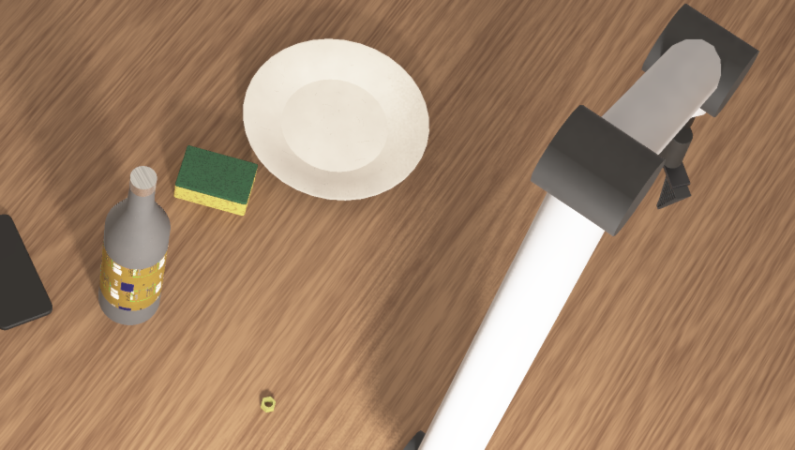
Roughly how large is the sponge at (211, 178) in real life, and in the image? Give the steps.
Actual size ≈ 9.3 cm
Opposite edges: (179, 170), (251, 190)
Apparent size = √((251 − 179)² + (190 − 170)²) = 75 px
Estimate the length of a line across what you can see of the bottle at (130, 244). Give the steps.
Actual size ≈ 7.4 cm
Opposite edges: (103, 241), (167, 249)
Apparent size = √((167 − 103)² + (249 − 241)²) = 64 px
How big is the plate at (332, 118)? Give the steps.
Actual size ≈ 24.4 cm
Opposite edges: (244, 101), (428, 138)
Apparent size = √((428 − 244)² + (138 − 101)²) = 188 px
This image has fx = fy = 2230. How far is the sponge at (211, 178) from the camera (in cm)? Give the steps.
Distance = focal length × actual size / apparent size = 2230 × 9.3 / 75 = 276.5 cm
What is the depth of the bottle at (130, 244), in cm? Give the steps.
Distance = focal length × actual size / apparent size = 2230 × 7.4 / 64 = 257.8 cm
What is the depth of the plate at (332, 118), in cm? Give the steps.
Distance = focal length × actual size / apparent size = 2230 × 24.4 / 188 = 289.4 cm
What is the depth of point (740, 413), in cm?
280.6
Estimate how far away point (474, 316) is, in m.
2.812
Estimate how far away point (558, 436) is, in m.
2.751
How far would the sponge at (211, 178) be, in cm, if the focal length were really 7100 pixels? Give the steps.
Distance = focal length × actual size / apparent size = 7100 × 9.3 / 75 = 880.4 cm
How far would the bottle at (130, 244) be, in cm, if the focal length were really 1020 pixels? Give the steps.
Distance = focal length × actual size / apparent size = 1020 × 7.4 / 64 = 117.9 cm
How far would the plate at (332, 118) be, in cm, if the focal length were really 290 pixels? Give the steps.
Distance = focal length × actual size / apparent size = 290 × 24.4 / 188 = 37.6 cm
